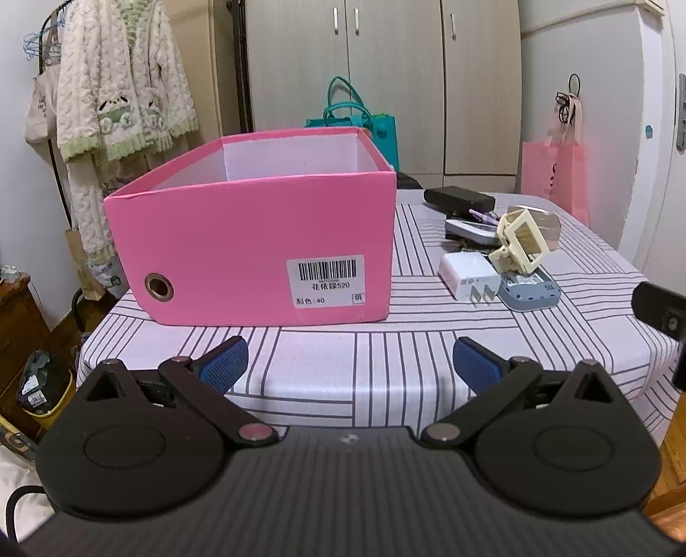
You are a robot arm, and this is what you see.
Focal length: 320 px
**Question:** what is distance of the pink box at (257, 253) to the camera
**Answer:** Approximately 20.2 cm

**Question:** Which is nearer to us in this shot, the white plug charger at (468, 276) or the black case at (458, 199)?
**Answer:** The white plug charger

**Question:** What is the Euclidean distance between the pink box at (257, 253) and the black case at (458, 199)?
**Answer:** Approximately 29.6 cm

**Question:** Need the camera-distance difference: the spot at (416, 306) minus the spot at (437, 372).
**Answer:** Approximately 6.1 cm

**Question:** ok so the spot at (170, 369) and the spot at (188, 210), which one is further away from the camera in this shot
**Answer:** The spot at (188, 210)

